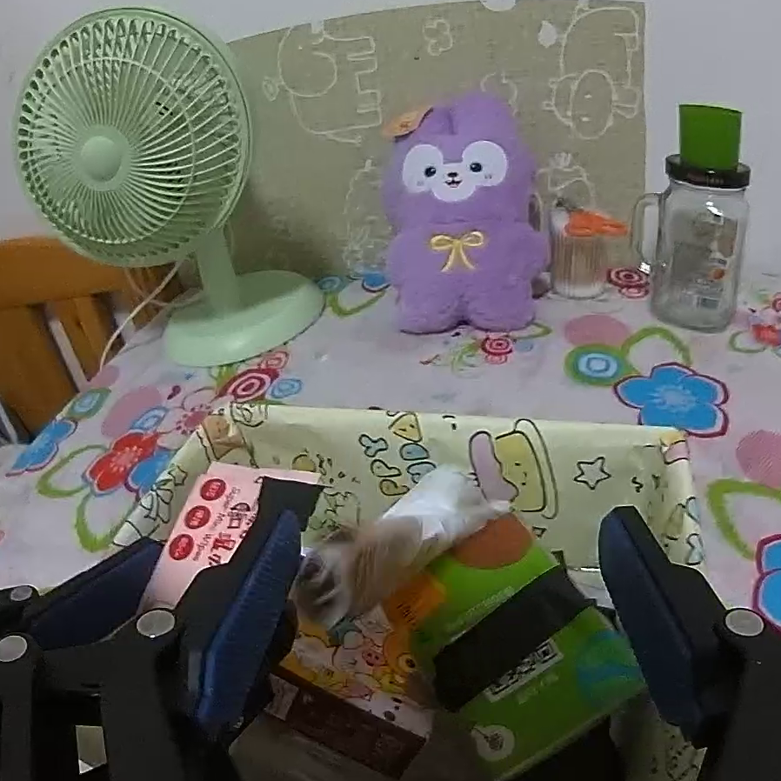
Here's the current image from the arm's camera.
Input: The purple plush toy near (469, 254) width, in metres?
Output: Probably around 0.121 m.
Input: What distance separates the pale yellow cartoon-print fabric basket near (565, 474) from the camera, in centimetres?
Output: Close to 19.7 cm.
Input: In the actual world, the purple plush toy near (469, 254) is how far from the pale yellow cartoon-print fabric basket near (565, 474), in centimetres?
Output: Estimated: 26.6 cm.
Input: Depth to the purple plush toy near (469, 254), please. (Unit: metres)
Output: Somewhere near 0.423 m.
